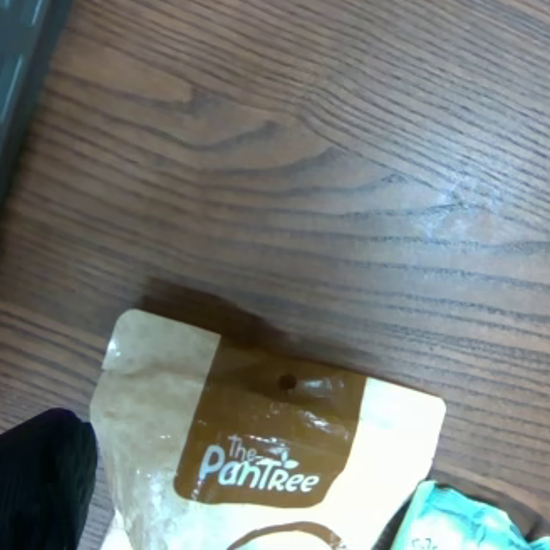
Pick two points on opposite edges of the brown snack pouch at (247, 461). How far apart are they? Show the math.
Actual size ≈ 14.4 cm
Endpoints: (91, 416), (402, 506)
Apparent size = √((402 − 91)² + (506 − 416)²) = 324 px
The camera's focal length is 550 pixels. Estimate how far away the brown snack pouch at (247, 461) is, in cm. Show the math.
Depth = focal length × actual size ÷ apparent size = 550 × 14.4 ÷ 324 = 24.4 cm
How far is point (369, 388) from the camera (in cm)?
24.9
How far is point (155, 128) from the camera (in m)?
0.243
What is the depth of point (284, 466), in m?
0.230
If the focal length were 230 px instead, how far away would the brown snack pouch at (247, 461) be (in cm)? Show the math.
Depth = focal length × actual size ÷ apparent size = 230 × 14.4 ÷ 324 = 10.2 cm
